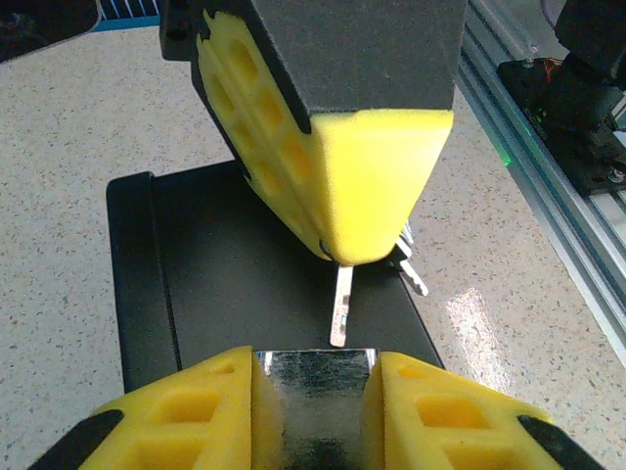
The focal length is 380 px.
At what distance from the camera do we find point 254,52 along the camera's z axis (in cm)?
7.4

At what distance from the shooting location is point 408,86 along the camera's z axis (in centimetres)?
7.8

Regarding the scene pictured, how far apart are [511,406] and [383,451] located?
24 millimetres

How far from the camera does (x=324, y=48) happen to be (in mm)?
71

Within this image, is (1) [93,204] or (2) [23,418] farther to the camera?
(1) [93,204]

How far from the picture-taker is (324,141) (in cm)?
7.2

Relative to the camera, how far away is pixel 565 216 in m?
0.365

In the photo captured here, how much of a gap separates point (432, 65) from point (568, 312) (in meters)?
0.302

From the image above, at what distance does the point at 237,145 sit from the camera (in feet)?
0.352

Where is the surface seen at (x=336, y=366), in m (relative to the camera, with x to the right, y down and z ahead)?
(0.005, 0.029, 0.083)

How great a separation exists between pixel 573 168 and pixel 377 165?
0.386 m

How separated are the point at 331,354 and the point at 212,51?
75mm

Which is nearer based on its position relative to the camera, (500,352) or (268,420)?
(268,420)

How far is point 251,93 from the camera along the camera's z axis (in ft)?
0.276

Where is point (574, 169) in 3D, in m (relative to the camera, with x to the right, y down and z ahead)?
(0.259, -0.064, 0.372)

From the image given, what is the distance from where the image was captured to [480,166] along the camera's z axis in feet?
1.261

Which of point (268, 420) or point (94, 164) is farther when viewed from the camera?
point (94, 164)
